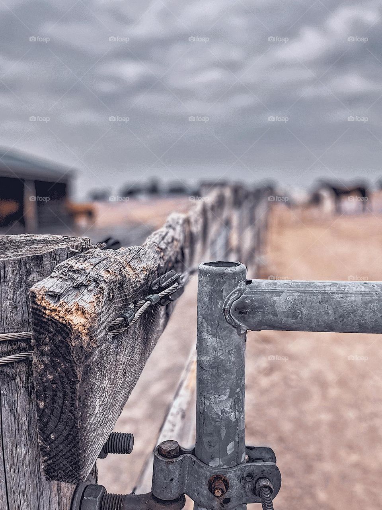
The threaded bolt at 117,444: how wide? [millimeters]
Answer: 22 millimeters
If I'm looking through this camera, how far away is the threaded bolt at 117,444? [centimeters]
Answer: 51.6 centimeters
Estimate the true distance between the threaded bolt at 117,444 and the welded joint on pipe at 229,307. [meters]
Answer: 0.183 meters
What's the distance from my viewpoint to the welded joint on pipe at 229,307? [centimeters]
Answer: 46.2 centimeters
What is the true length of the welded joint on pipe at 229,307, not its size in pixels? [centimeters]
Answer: 4.0 centimeters
